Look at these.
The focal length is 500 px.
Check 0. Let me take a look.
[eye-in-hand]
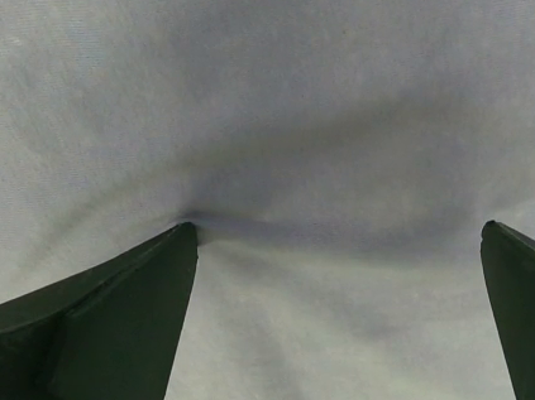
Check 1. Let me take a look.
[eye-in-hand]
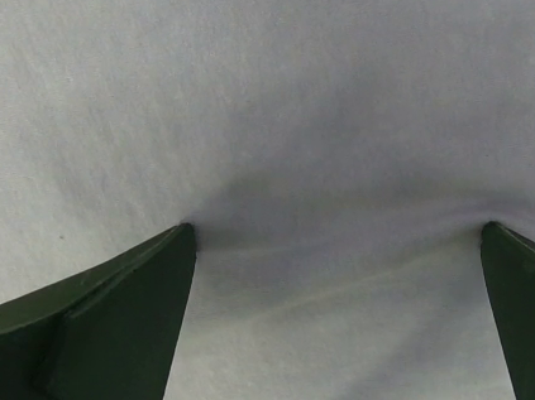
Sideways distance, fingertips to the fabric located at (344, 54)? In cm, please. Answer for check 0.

Right: 0.2 centimetres

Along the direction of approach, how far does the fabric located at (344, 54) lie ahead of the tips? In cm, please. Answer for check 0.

Approx. 2.4 centimetres

